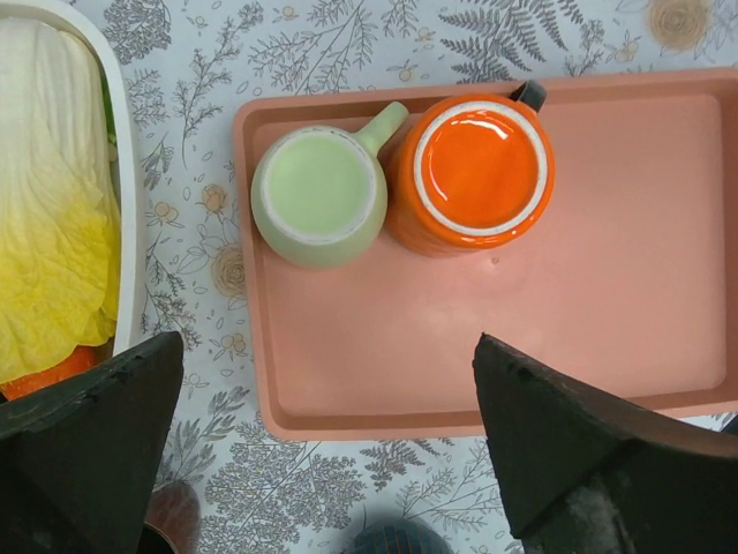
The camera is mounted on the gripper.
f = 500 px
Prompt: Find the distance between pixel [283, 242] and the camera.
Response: 247 mm

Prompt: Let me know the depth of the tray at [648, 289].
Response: 359 mm

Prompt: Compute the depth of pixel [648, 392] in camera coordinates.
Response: 357 mm

